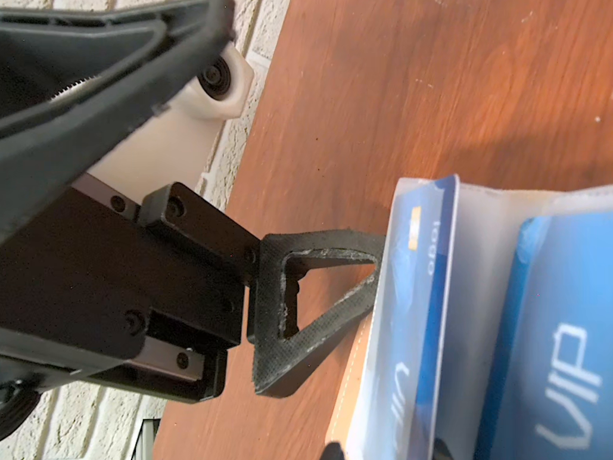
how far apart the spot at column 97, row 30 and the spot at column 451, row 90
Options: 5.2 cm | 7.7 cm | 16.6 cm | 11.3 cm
11.3 cm
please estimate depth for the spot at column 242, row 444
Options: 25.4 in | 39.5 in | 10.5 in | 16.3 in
10.5 in
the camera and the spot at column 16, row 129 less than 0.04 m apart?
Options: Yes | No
No
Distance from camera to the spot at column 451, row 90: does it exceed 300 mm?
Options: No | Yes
No
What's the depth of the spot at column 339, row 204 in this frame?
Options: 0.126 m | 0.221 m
0.221 m
